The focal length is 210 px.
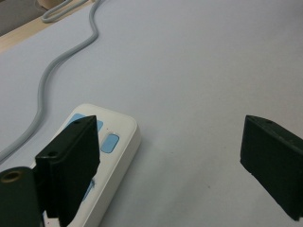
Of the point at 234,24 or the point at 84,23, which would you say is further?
the point at 84,23

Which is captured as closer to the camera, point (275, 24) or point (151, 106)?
point (151, 106)

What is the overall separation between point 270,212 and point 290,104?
0.12 meters

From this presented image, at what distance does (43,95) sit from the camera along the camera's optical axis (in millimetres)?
262

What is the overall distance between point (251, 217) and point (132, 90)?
17.9 centimetres

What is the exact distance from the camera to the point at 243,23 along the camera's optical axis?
0.32 m

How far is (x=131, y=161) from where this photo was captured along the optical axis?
0.657 feet

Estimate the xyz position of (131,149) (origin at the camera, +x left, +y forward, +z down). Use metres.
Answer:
(0.018, 0.190, 0.034)

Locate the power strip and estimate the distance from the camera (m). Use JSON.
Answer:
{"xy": [110, 156], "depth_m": 0.173}

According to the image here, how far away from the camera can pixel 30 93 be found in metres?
0.27

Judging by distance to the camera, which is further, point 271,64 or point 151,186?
point 271,64

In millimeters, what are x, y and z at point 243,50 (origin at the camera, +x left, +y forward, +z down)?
(-128, 281, -87)

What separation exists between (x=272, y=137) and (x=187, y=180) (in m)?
0.12

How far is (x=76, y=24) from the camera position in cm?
36.6

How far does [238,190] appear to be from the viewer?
0.17m

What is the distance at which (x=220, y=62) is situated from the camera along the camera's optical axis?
270 mm

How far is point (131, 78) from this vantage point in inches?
10.60

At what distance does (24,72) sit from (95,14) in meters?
0.17
